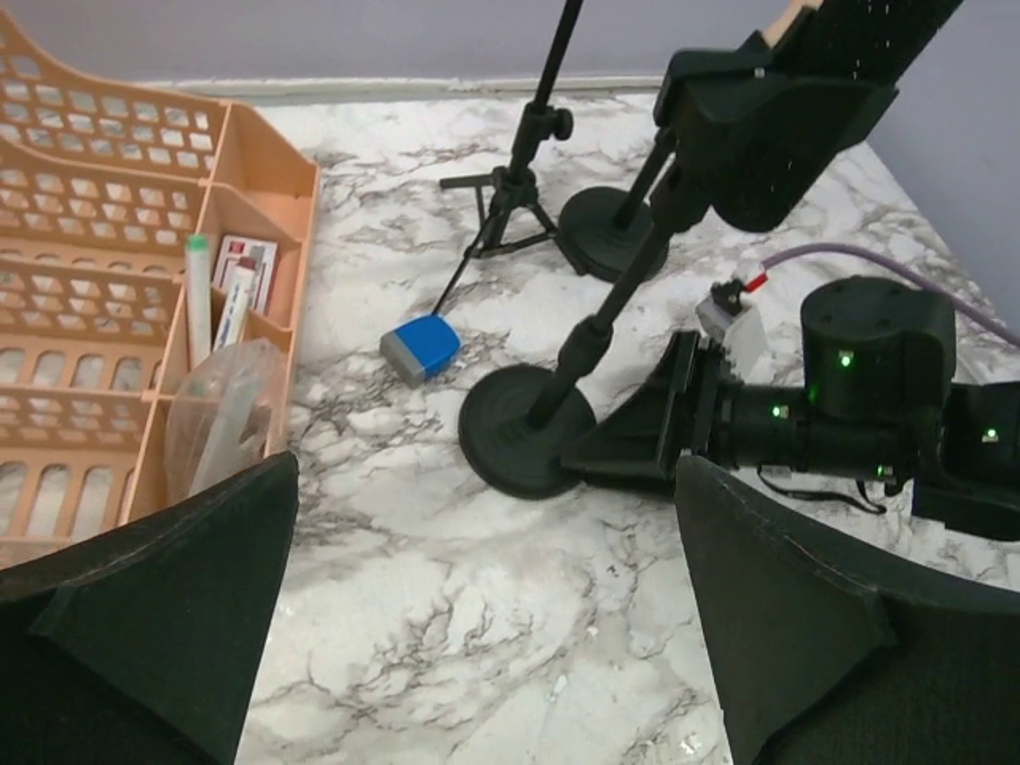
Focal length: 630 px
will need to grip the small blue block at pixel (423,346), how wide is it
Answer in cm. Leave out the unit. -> 5.5
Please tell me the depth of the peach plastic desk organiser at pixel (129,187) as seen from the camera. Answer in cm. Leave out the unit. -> 41.1
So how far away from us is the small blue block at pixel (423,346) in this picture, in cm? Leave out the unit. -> 47.6
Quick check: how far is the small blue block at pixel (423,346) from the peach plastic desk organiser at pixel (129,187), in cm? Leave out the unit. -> 22.2
